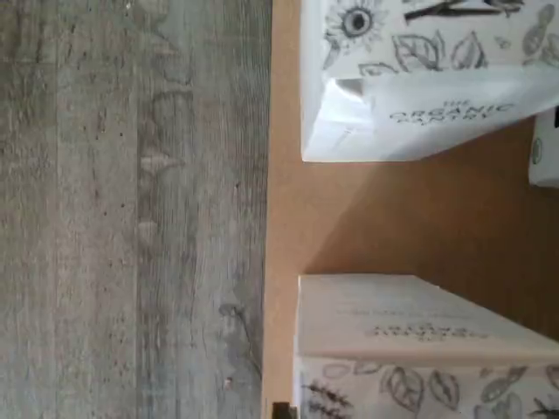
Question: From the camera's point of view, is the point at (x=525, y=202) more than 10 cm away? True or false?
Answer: true

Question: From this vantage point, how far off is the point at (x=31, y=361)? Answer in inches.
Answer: roughly 14.4 in

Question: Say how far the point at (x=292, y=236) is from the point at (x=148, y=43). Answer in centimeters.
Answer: roughly 17.6 cm

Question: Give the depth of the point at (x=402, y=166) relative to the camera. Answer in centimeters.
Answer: roughly 29.5 cm

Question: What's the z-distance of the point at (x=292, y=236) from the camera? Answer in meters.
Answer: roughly 0.298 m

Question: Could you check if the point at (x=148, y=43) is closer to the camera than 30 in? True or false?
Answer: true

